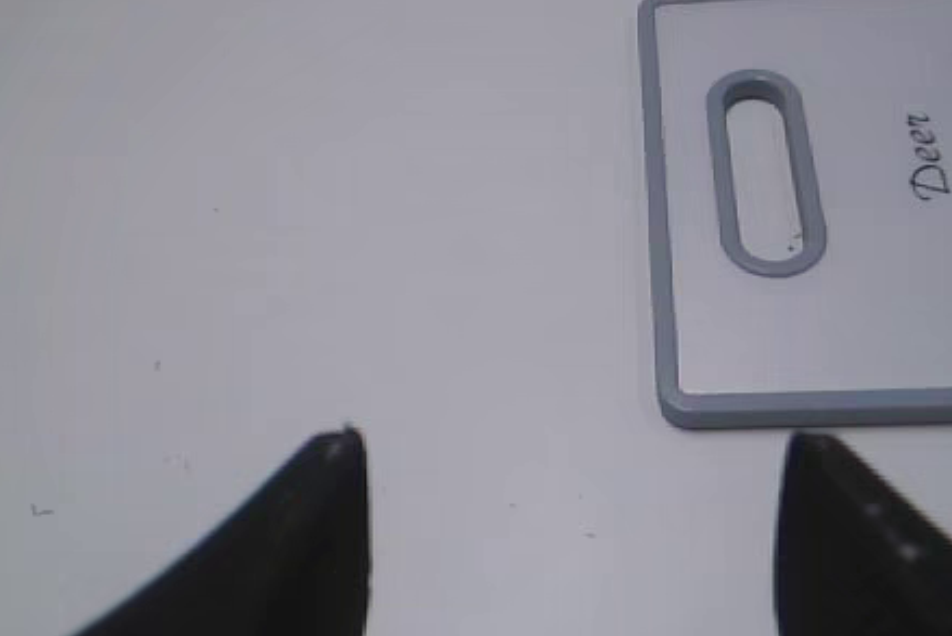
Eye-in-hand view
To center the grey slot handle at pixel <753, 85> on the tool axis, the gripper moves 0.08 m to the right and 0.03 m down.
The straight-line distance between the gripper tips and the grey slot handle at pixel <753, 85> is 0.37 m.
